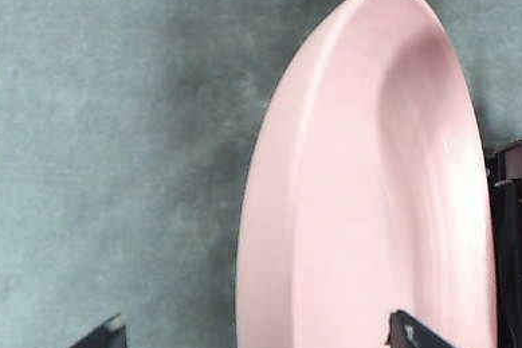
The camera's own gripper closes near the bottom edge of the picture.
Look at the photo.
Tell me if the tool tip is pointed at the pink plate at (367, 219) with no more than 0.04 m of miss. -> No
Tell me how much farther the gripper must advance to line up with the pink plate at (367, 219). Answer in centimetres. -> 12.1 cm from the fingertips.
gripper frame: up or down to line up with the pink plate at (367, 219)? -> Go down.
